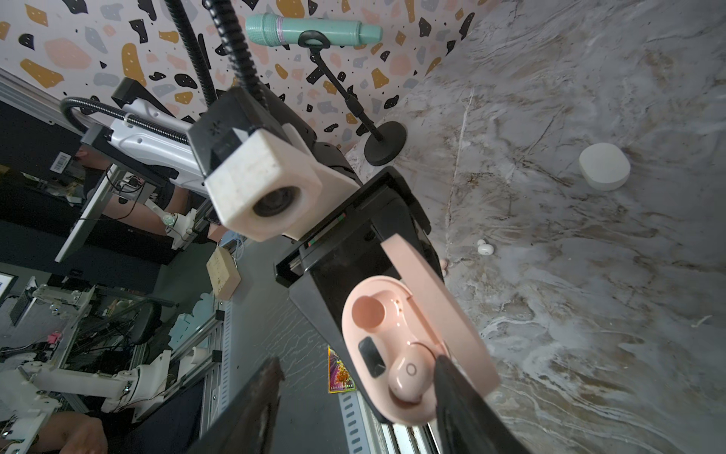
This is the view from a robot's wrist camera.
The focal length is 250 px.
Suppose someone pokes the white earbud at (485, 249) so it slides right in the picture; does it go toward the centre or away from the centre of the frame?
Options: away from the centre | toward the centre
away from the centre
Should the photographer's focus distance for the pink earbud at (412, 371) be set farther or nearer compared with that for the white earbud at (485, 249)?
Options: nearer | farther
nearer
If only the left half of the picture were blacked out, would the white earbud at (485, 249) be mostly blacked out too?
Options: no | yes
no
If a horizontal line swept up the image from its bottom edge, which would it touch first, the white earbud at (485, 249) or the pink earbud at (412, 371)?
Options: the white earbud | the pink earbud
the pink earbud
